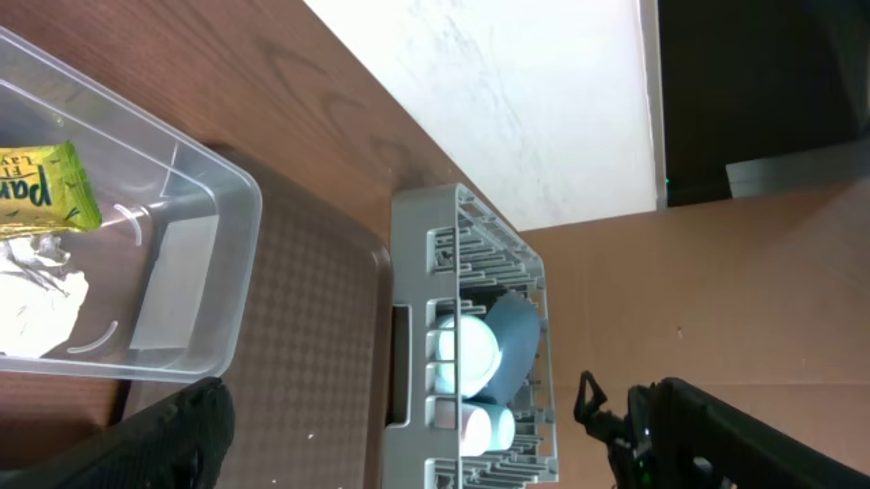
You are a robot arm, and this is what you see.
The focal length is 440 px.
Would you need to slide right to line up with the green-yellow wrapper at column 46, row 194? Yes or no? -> No.
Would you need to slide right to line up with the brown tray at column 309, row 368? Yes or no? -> No.
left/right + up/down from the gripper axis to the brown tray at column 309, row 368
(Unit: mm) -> Left: 130 mm; down: 234 mm.
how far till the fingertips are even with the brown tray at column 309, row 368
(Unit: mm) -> About 272 mm.
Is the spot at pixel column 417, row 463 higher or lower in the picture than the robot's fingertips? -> Lower.
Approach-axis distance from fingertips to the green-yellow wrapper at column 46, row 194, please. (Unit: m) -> About 0.145 m.
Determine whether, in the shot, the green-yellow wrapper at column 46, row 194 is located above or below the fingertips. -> Above.
